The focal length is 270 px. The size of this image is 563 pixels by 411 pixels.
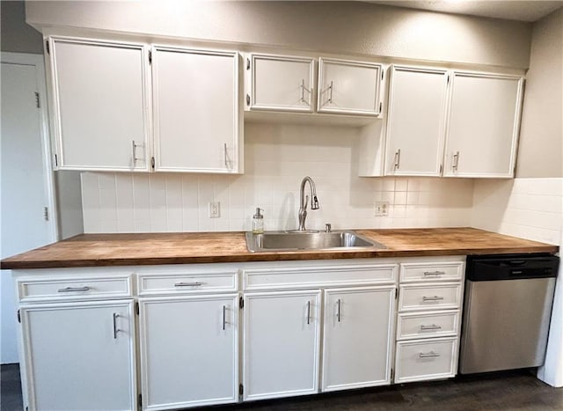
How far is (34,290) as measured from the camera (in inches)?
53.4

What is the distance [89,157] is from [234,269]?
1.12m

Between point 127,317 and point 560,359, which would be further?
point 560,359

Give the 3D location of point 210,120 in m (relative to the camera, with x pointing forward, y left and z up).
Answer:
(1.71, 0.45, 0.54)

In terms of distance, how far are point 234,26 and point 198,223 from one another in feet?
4.39

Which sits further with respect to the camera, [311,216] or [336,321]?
[311,216]

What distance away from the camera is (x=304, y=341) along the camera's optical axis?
63.2 inches

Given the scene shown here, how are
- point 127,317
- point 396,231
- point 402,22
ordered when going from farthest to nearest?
point 396,231 > point 402,22 > point 127,317

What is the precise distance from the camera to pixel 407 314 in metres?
1.71

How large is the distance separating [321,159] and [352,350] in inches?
54.0

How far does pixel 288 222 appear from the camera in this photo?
86.0 inches

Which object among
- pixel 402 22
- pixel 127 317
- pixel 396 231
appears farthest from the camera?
pixel 396 231

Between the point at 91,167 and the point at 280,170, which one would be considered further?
the point at 280,170

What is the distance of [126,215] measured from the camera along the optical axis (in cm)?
199

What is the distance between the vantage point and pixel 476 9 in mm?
1802

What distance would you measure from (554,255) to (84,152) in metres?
3.09

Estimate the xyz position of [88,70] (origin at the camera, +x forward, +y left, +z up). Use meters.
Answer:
(1.58, 1.13, 0.78)

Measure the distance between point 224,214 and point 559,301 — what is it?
2391 mm

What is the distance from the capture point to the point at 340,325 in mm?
1633

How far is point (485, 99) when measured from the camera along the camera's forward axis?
1970 millimetres

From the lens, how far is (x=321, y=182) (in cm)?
220

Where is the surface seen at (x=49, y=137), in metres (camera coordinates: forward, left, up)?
(1.91, 1.63, 0.48)

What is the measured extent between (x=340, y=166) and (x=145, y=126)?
145cm
